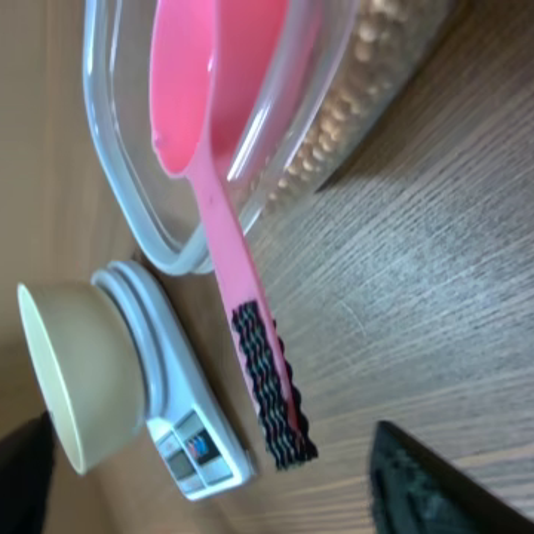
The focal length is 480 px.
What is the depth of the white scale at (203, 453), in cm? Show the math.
Actual size ~ 20.4 cm
Edges: (107, 267), (221, 490)
Size in pixels = sqrt((221 - 107)**2 + (490 - 267)**2) = 250 px
Distance = focal length * actual size / size in pixels = 480 * 20.4 / 250 = 39.2 cm
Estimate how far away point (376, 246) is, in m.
0.193
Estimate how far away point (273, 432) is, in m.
0.114
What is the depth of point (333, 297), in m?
0.224
